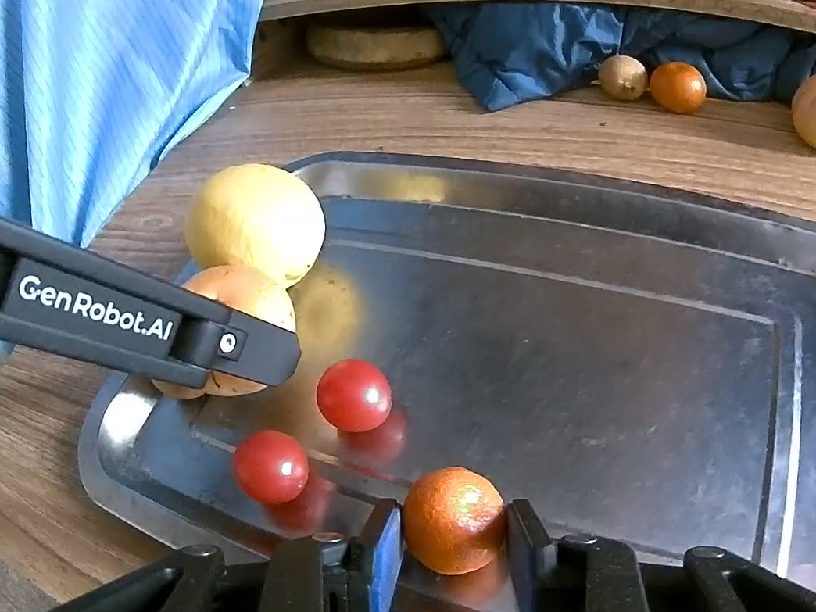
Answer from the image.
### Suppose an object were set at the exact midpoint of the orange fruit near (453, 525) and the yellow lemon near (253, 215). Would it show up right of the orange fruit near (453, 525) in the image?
no

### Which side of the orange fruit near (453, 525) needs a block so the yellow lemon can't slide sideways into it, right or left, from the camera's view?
left

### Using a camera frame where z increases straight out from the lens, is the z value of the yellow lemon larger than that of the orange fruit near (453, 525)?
yes

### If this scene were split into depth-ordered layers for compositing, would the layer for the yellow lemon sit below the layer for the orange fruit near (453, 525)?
yes

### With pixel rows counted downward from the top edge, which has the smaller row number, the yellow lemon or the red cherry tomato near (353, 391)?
the yellow lemon

